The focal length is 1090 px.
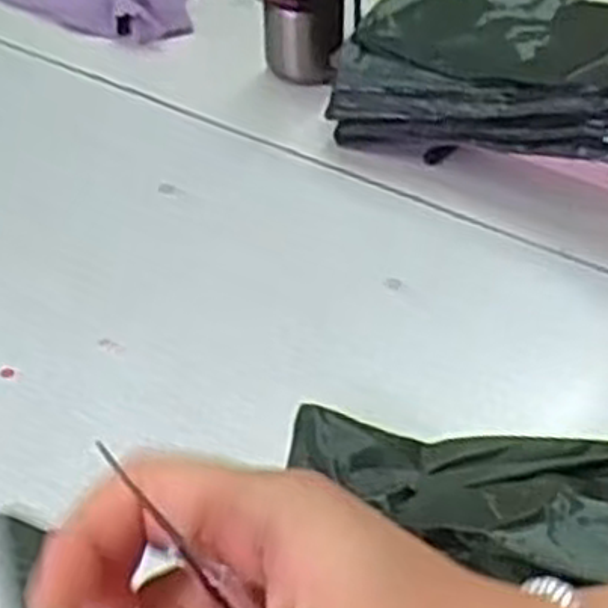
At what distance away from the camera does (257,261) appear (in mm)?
831

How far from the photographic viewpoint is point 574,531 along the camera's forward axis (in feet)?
1.759

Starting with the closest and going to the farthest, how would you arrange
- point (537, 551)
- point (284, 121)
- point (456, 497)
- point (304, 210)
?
point (537, 551)
point (456, 497)
point (304, 210)
point (284, 121)

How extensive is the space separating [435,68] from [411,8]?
124mm

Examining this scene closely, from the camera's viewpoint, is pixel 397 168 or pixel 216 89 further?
pixel 216 89

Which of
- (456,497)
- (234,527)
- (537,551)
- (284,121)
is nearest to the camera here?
(234,527)

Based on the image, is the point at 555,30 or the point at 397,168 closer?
the point at 397,168

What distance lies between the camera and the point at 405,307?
30.58 inches

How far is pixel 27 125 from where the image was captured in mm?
1012

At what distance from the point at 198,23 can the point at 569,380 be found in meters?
0.615

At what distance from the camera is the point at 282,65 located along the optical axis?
1.040 meters

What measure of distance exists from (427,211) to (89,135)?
0.324m

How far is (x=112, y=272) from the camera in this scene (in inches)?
31.93

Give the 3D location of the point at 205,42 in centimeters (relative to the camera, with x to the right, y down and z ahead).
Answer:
(-9.7, -26.2, 111.1)

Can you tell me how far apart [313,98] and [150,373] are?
1.257ft

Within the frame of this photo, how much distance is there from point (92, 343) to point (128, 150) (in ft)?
0.851

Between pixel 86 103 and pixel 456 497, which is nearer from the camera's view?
pixel 456 497

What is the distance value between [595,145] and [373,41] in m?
0.267

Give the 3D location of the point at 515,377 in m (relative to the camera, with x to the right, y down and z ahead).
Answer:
(0.142, 0.050, 0.723)

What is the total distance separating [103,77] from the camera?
106.7 cm

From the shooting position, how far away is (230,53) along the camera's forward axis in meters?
1.096

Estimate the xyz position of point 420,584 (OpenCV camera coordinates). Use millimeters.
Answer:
(27, 64, 245)

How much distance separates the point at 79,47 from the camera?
43.62 inches
